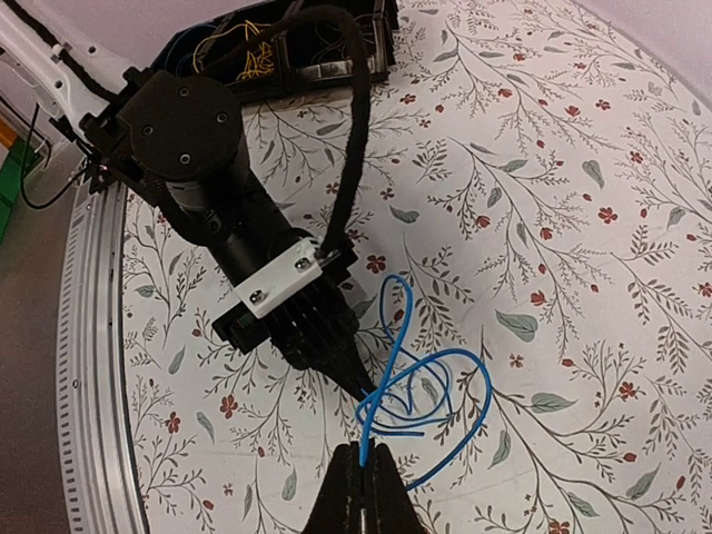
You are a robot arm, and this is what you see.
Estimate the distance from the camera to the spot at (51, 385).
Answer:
0.346 m
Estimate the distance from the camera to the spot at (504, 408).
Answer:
0.230 m
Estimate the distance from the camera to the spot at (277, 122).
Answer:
0.422 m
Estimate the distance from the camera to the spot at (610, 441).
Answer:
0.198 m
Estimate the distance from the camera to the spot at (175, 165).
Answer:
0.159 m
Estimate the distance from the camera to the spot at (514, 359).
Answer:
0.243 m
